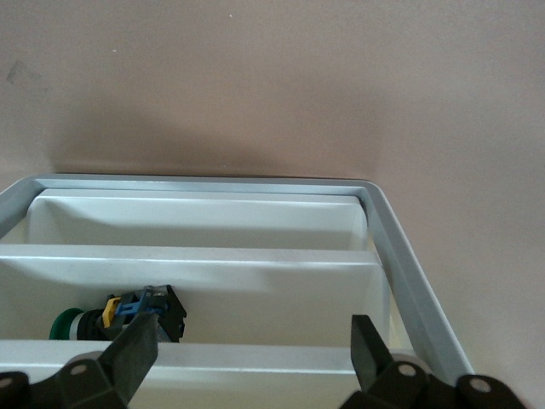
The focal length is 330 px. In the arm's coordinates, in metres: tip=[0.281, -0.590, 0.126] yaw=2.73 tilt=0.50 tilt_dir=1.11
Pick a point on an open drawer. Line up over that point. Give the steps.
Open drawer: at (400, 264)
Spot straight below the gripper: (254, 332)
Gap right in the image ~ 0.082 m
Gap up in the image ~ 0.009 m
Image right, in the arm's axes = (cos(yaw), sin(yaw)) = (cos(2.73), sin(2.73)) = (-0.916, 0.400)
Image up, in the arm's axes = (-sin(yaw), cos(yaw)) = (-0.400, -0.916)
Move = gap right * image right + gap up * image up = 0.082 * (-0.916, 0.400) + 0.009 * (-0.400, -0.916) = (-0.079, 0.025) m
Target = tip + move = (0.281, -0.590) + (-0.079, 0.025) = (0.202, -0.565) m
Length of the move = sqrt((-0.079)**2 + 0.025**2) = 0.083 m
Lined up before moving (within 0.02 m)? 0.083 >= 0.02, so no
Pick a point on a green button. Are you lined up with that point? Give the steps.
Green button: at (119, 316)
Spot straight below the gripper: (254, 332)
Gap right in the image ~ -0.088 m
Gap up in the image ~ -0.026 m (measured parallel to the ground, though from here the point appears above the landing spot)
Image right, in the arm's axes = (cos(yaw), sin(yaw)) = (cos(2.73), sin(2.73)) = (-0.916, 0.400)
Image up, in the arm's axes = (-sin(yaw), cos(yaw)) = (-0.400, -0.916)
Move = gap right * image right + gap up * image up = -0.088 * (-0.916, 0.400) + (-0.026) * (-0.400, -0.916) = (0.091, -0.011) m
Target = tip + move = (0.281, -0.590) + (0.091, -0.011) = (0.372, -0.601) m
Length of the move = sqrt(0.091**2 + (-0.011)**2) = 0.092 m
Lined up (within 0.02 m)? 0.092 >= 0.02, so no
